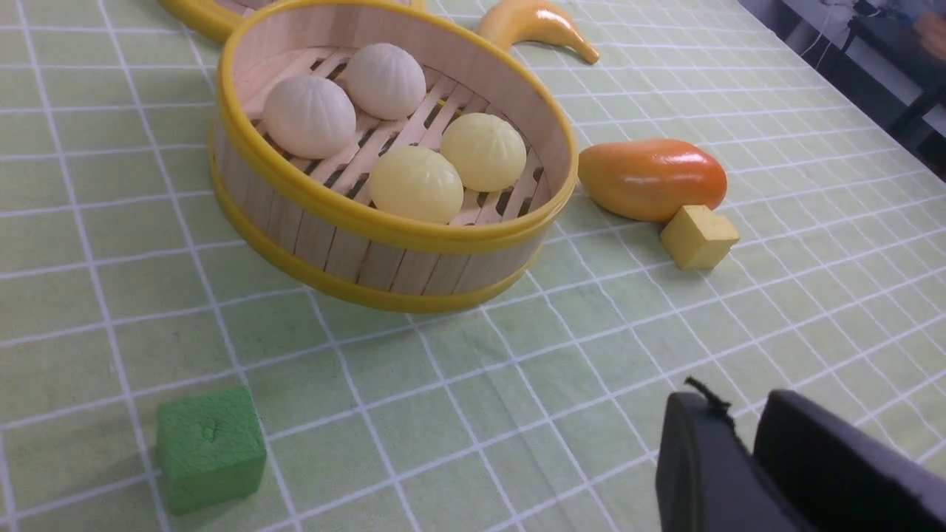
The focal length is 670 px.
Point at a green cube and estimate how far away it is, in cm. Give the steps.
Location: (211, 448)
Edge pixels: (200, 397), (222, 501)
Size in pixels = √((222 - 200)² + (501 - 397)²) = 106 px
Physical size ≈ 4.5 cm
Distance = focal length · physical size / size in pixels = 670 · 4.5 / 106 = 28.4 cm
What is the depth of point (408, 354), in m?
0.36
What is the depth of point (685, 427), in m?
0.10
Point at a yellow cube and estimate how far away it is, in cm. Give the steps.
Location: (698, 235)
Edge pixels: (674, 261), (720, 214)
Size in pixels = √((720 - 674)² + (261 - 214)²) = 66 px
Physical size ≈ 4.9 cm
Distance = focal length · physical size / size in pixels = 670 · 4.9 / 66 = 49.7 cm
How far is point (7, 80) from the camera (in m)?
0.39
